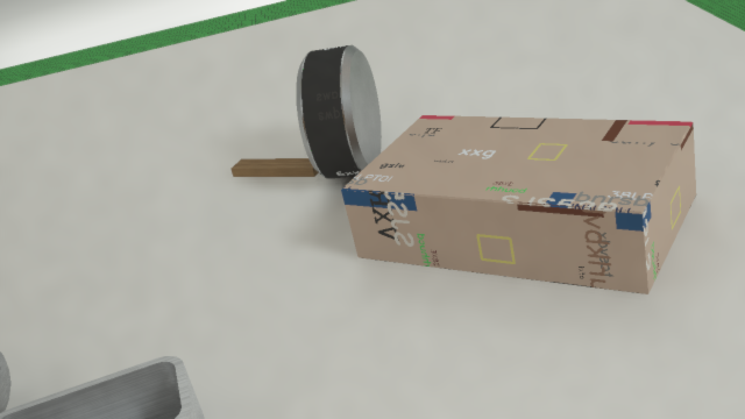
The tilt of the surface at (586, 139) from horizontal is 0°.
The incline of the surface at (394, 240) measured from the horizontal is 90°.
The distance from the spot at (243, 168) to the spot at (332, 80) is 11.9 cm.
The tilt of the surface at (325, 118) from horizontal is 71°.
